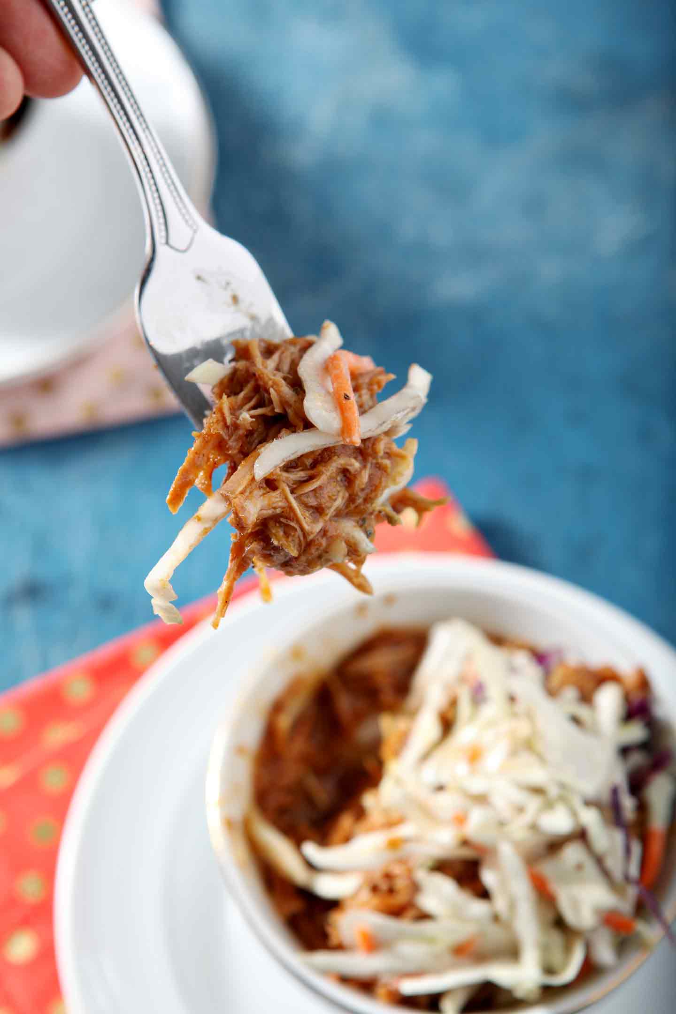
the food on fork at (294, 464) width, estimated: 45 mm
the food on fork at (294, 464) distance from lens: 257 mm
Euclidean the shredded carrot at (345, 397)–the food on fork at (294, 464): 16 mm
